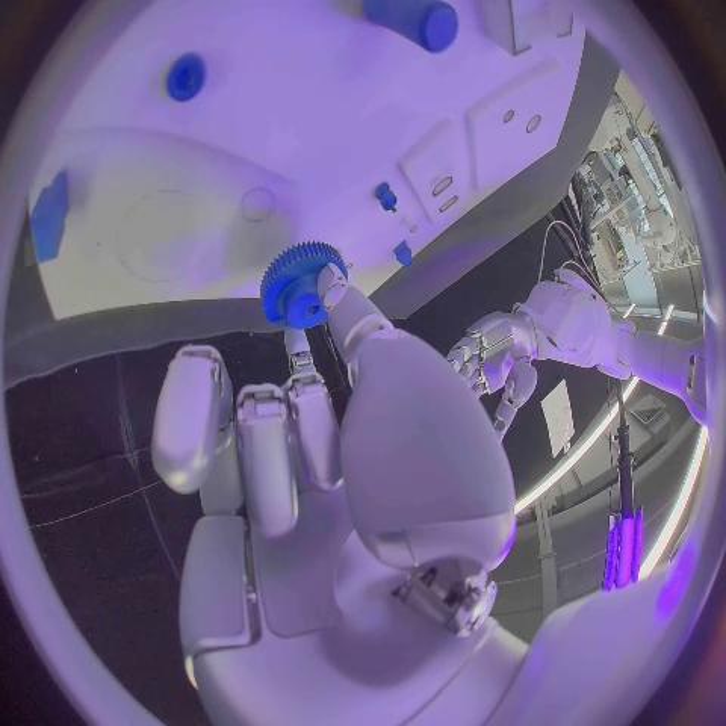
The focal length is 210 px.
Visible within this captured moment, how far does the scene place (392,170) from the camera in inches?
5.36

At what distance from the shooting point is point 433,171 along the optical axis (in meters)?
0.143

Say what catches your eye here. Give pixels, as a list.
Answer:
- blue toothed gear (301, 283)

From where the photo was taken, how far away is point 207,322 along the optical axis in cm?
18.1

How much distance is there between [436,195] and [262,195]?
0.166 metres

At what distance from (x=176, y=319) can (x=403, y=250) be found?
264 mm

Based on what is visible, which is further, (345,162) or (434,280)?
(434,280)

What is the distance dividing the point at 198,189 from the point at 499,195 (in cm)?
36.5

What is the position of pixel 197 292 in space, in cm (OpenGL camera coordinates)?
(-13.5, 4.7, -13.8)

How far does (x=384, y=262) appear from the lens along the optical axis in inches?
10.92

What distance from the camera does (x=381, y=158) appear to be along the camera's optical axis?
0.122 meters

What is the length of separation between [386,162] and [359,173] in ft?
0.076

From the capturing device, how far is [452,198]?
7.42 inches

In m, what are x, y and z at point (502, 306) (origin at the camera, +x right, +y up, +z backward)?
(0.491, 0.150, -0.575)

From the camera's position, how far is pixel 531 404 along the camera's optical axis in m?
0.813

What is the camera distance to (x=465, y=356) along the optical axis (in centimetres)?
23.4

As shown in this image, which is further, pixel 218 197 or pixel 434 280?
pixel 434 280

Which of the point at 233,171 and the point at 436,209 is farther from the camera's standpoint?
the point at 436,209
